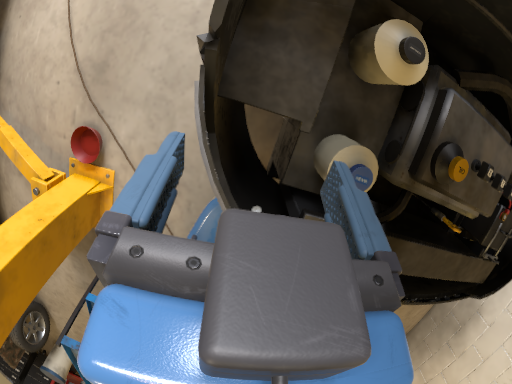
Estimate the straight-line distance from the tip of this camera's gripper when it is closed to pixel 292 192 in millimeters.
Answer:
616

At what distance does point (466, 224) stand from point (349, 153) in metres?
0.763

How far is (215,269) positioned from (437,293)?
43.13 inches

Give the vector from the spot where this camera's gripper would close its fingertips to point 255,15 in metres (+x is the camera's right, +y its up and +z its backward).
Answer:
(-0.002, 0.370, -0.288)

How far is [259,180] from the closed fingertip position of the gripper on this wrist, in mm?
783

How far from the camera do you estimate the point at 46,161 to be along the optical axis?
3.968 feet

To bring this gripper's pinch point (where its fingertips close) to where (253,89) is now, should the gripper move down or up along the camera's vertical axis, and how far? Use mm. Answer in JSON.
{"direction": "up", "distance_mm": 210}

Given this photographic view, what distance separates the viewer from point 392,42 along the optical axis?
1.245ft

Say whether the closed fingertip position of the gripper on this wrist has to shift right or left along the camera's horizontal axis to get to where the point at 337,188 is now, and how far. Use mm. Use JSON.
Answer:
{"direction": "right", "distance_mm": 48}

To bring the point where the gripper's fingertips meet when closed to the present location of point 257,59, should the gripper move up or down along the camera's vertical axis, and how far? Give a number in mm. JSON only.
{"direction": "up", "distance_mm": 273}

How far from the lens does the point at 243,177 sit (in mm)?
866

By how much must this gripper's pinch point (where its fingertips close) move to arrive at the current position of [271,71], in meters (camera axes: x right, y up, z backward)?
(0.033, 0.249, -0.342)

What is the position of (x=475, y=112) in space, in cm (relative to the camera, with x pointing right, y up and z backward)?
(57.4, 20.8, -43.6)

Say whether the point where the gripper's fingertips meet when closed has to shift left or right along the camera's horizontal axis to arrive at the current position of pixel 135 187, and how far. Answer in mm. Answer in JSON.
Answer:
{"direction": "left", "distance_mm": 53}

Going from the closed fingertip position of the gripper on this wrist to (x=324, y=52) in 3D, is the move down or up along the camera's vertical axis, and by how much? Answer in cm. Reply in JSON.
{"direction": "up", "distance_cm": 29.9}

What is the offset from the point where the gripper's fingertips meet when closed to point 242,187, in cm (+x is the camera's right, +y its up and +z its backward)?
(-4.7, -0.3, -67.6)

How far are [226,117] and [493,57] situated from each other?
995mm

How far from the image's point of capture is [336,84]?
567 mm

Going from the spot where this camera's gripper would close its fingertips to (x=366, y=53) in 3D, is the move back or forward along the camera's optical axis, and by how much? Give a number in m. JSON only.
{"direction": "forward", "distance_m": 0.280}

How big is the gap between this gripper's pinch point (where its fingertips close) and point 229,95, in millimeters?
416
